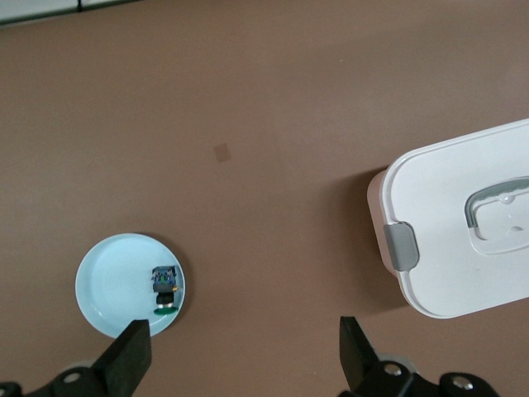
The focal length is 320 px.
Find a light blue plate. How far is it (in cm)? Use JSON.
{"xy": [114, 294], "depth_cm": 55.9}
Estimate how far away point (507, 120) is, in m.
0.58
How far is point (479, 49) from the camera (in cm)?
57.4
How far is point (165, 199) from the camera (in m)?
0.56
